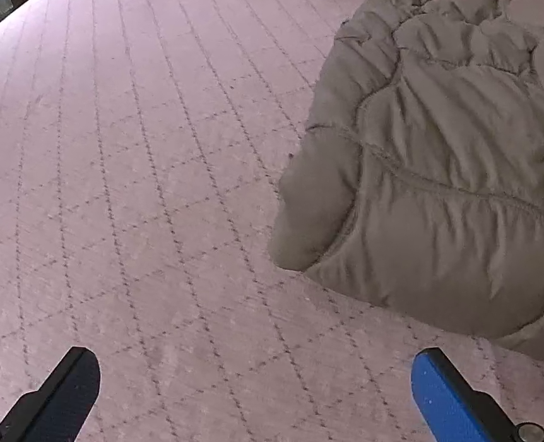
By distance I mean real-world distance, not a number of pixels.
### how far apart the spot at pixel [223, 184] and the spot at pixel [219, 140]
1.6 in

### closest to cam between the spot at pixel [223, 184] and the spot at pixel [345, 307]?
The spot at pixel [345, 307]

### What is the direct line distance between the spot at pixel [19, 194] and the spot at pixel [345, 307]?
9.2 in

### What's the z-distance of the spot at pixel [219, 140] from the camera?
10.5 in

